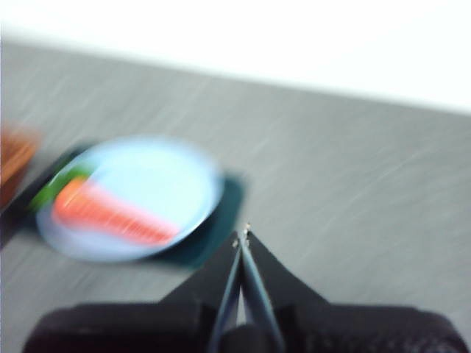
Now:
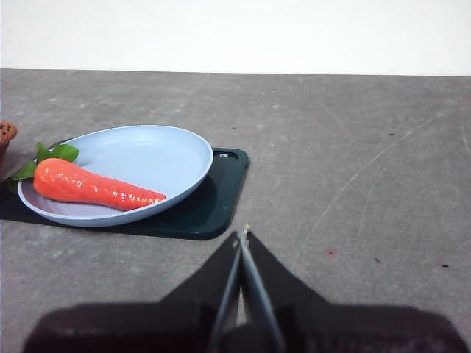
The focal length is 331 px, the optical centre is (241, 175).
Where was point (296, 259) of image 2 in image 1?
hidden
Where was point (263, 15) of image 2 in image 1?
[271, 23]
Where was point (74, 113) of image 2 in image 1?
[79, 111]
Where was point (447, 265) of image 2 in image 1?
hidden
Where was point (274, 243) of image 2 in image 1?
hidden
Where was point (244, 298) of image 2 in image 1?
on the gripper
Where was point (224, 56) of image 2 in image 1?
[227, 56]
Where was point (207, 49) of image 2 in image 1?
[212, 47]
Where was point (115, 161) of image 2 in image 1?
[126, 180]
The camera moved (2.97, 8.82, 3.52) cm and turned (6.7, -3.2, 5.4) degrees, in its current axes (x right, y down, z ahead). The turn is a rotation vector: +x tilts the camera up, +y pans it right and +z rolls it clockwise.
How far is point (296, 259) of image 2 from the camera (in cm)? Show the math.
Same point in image 1: hidden, so can't triangulate
Depth ≈ 28.1 cm
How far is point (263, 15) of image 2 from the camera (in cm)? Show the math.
Same point in image 1: (271, 23)
Lens distortion: small
Corrected for the turn = (271, 23) rotated by (-6.7, 3.2, -5.4) degrees = (276, 64)
Disparity in y = 64 - 15 = 49 px
Pixels from centre = 64 - 175 = -111 px
Depth = (focal length · move down - pixels from centre · move ahead) / disparity = (331 · 8.82 - (-111) · 3.52) / 49 = (2919.42 - (-390.72)) / 49 = 3310.14 / 49 = 67.6 cm
